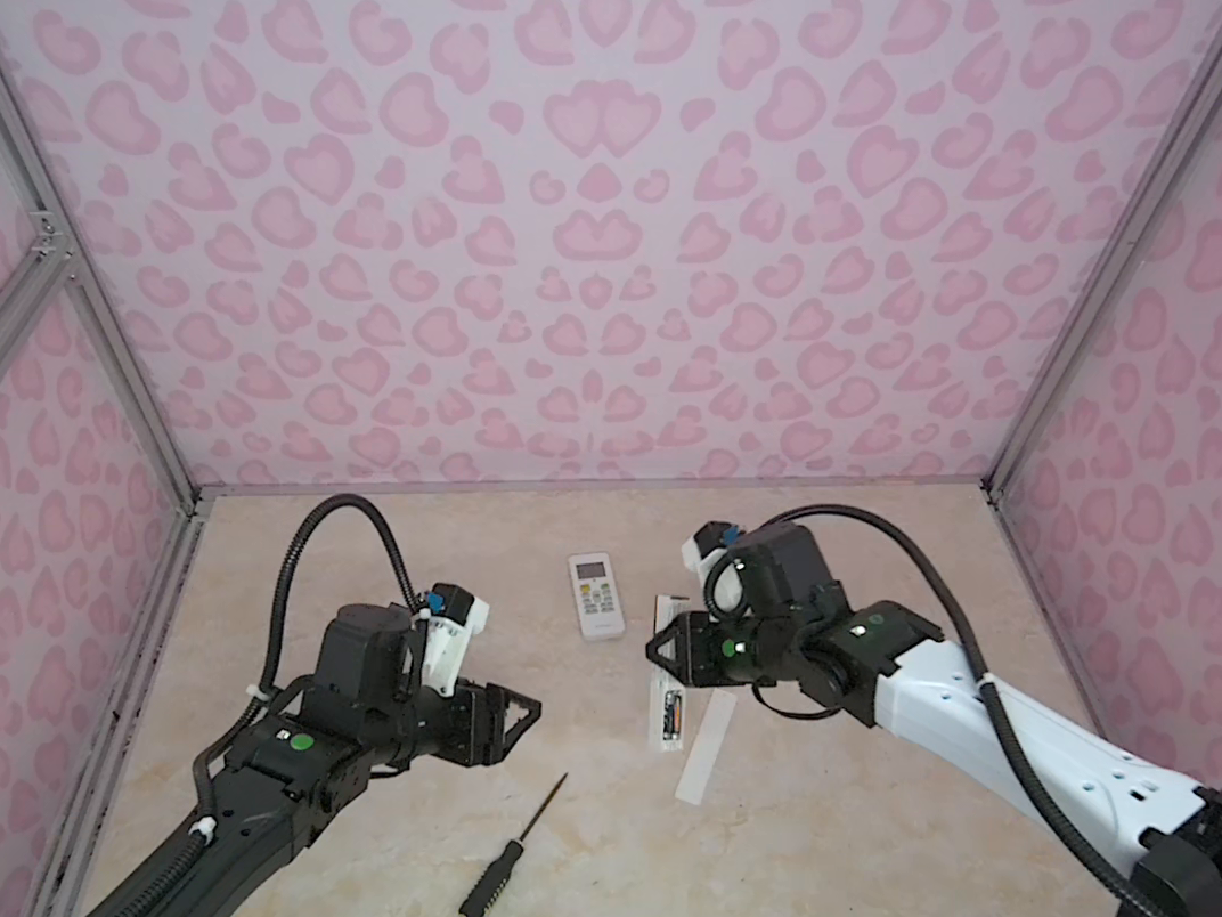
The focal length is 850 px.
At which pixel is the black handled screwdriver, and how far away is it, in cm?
(493, 884), 85.3 cm
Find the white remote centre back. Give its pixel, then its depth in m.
(595, 586), 1.100 m
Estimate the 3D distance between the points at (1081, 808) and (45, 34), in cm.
105.5
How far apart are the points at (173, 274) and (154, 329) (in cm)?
8.9
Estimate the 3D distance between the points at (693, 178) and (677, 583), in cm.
48.8
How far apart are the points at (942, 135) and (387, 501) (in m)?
0.813
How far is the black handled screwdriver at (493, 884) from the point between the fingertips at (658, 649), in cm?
28.7
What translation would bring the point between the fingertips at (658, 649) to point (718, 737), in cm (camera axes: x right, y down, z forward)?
8.5, 11.3, 12.7
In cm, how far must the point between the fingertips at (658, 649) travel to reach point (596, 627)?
22.3
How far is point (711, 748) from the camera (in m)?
0.966
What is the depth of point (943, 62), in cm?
84.7
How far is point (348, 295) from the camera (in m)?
1.031
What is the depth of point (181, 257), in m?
0.980
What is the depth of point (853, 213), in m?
0.968
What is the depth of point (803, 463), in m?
1.247
